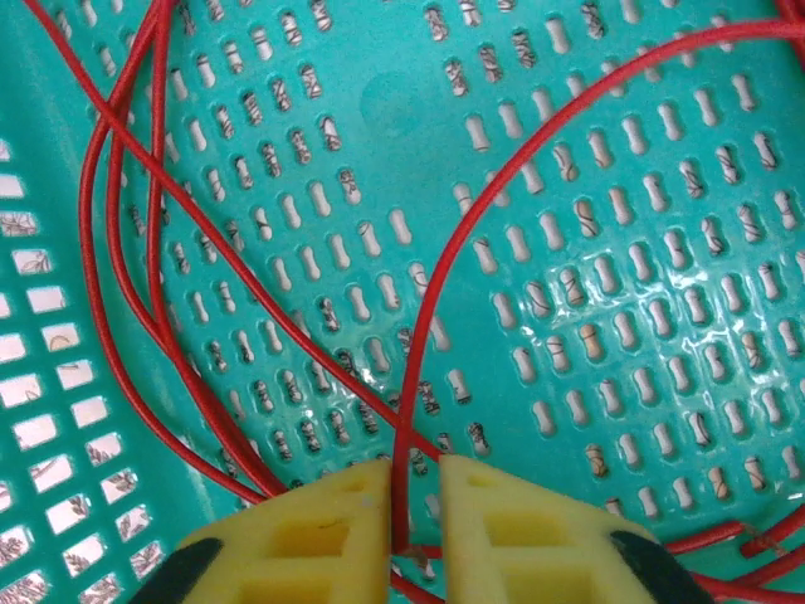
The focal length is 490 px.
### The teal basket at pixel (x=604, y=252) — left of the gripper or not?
No.

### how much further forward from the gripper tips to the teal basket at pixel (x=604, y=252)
48 millimetres.

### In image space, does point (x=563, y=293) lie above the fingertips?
Yes.

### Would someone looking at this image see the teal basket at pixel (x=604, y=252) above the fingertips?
Yes.

